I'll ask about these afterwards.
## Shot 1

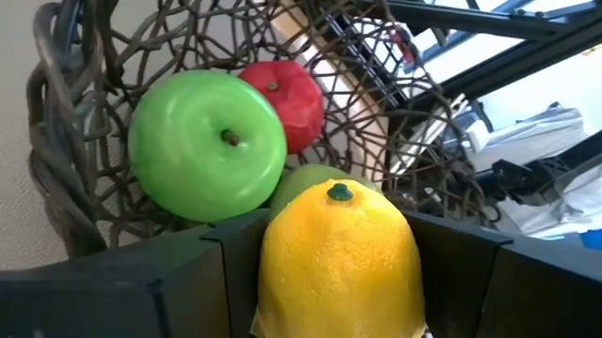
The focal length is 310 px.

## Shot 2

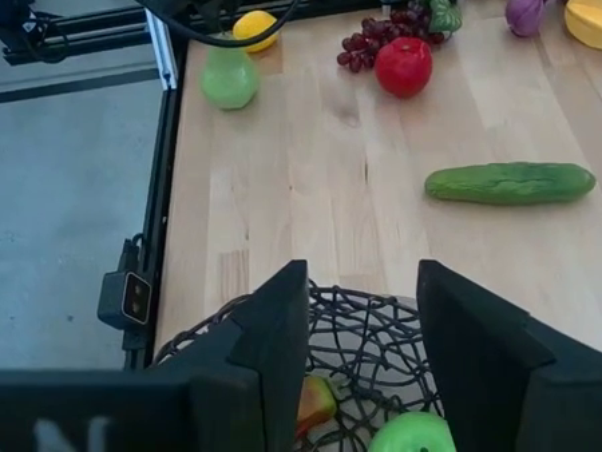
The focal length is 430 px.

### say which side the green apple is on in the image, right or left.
right

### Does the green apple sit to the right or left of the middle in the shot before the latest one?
left

